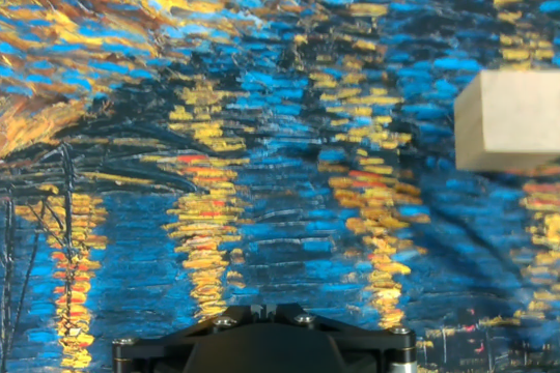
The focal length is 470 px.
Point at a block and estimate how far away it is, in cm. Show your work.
Position in the image: (510, 105)
Opposite edges: (511, 70), (513, 168)
Size in the image = √((513 - 511)² + (168 - 70)²) = 98 px
Physical size ≈ 7.4 cm
Distance = focal length · physical size / size in the image = 470 · 7.4 / 98 = 35.5 cm
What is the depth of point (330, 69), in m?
0.403
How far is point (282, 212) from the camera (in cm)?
38.6
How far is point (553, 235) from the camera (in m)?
0.367
